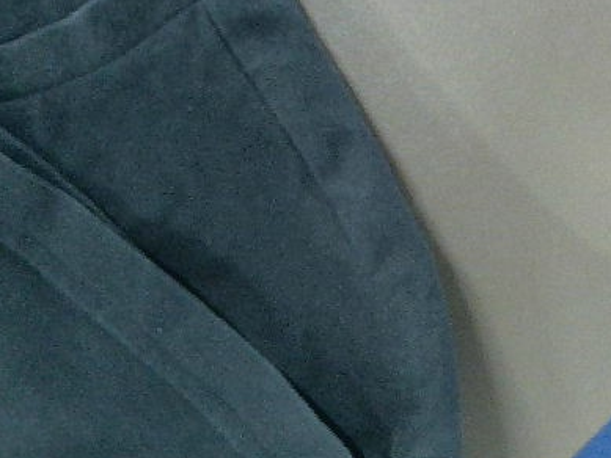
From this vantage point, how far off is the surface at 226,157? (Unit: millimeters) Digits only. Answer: 185
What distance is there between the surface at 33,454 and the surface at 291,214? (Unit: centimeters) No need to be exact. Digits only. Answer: 9
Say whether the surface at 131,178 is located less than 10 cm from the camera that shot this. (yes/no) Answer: No.
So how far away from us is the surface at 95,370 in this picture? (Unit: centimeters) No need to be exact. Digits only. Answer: 19
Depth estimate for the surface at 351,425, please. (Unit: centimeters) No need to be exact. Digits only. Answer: 18
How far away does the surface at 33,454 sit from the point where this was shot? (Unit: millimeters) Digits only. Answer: 198
